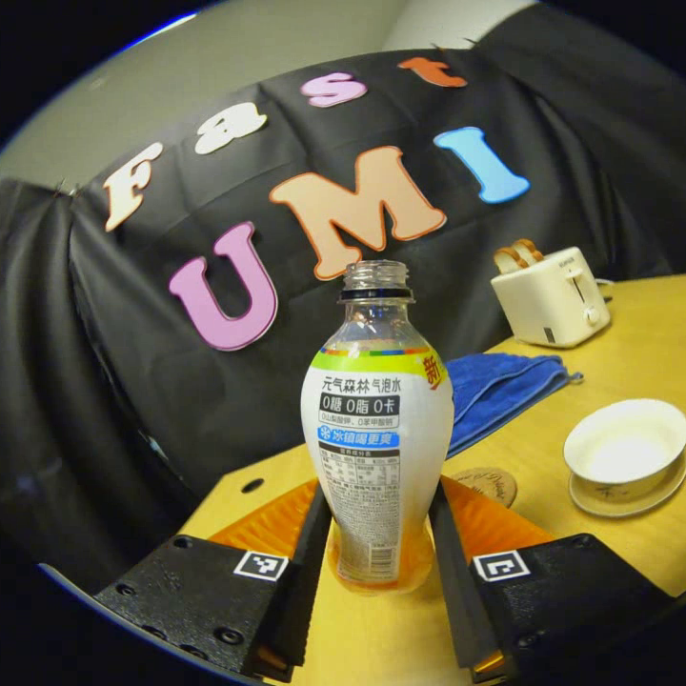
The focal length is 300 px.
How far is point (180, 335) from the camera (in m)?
0.600
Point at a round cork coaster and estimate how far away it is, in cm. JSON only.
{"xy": [485, 479], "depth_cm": 23.5}
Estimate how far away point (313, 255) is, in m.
0.636
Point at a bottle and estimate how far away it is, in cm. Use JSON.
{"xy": [375, 389], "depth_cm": 8.9}
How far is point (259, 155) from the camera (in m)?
0.591
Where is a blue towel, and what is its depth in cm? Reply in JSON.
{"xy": [502, 382], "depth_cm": 35.2}
